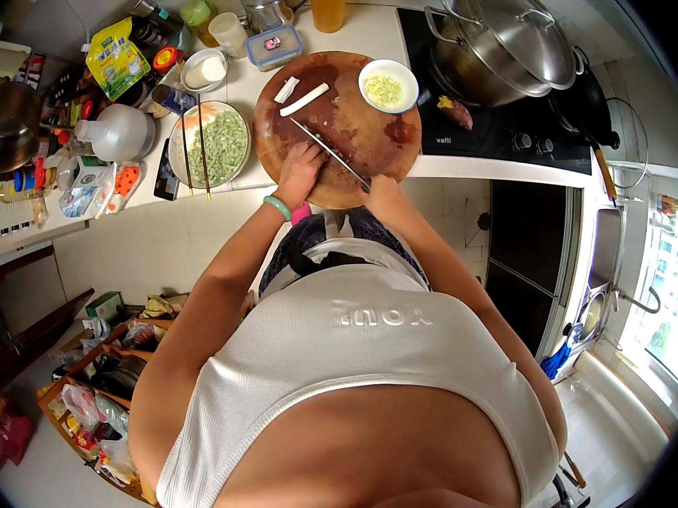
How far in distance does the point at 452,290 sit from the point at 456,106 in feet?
1.406

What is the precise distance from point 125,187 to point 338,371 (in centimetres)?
72.2

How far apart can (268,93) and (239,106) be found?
0.125 metres

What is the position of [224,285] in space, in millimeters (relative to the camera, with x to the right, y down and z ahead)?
(-162, 45, 346)

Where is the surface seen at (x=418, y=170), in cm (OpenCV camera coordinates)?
(19.3, -19.9, 58.6)

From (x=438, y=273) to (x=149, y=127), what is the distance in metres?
0.729

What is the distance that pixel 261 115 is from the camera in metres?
0.496

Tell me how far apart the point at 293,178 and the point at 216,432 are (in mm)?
428

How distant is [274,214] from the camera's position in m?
0.458

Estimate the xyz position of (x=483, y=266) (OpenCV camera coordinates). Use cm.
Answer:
(99.3, 8.5, 159.3)

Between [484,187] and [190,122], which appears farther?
[484,187]

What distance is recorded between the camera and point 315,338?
20.1 centimetres

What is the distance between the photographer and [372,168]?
1.772ft

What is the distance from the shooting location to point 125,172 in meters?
0.485

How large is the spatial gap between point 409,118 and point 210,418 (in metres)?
0.612

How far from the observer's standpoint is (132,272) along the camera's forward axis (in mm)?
1346

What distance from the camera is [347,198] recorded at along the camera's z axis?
1.769 feet

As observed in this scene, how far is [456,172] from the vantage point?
59.8 cm

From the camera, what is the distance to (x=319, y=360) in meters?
0.184
